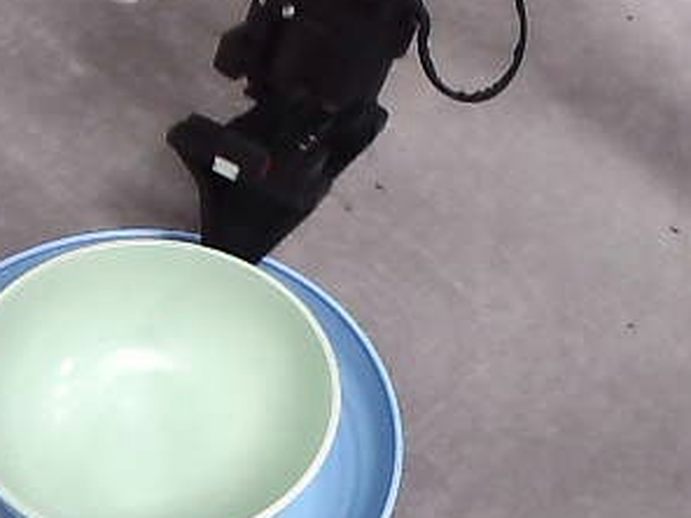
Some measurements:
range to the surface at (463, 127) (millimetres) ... 605
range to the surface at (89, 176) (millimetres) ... 532
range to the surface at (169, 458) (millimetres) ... 428
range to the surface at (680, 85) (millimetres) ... 667
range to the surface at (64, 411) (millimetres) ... 428
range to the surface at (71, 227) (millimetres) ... 508
